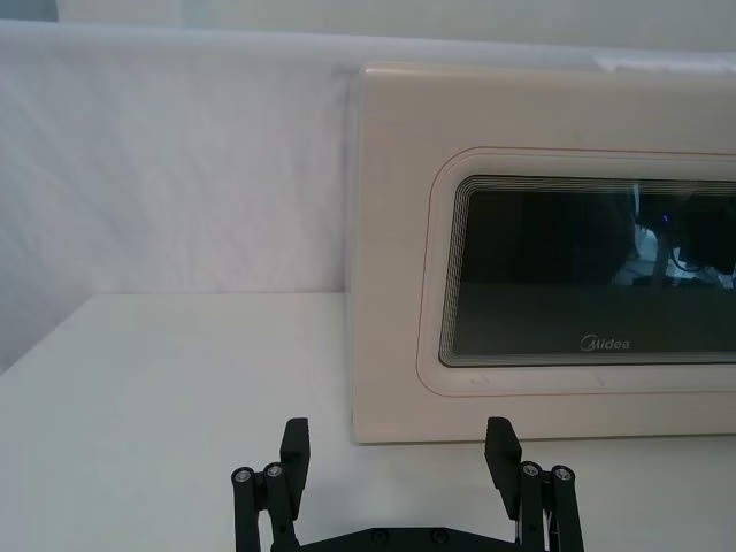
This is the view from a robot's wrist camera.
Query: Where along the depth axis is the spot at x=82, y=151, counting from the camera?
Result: 485 millimetres
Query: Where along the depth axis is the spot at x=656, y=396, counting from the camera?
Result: 319 millimetres
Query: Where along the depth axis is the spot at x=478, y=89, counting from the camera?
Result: 225 millimetres
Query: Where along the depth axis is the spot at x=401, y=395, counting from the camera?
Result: 301 millimetres
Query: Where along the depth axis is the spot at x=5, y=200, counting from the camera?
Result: 497 millimetres
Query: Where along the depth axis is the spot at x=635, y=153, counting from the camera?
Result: 245 millimetres
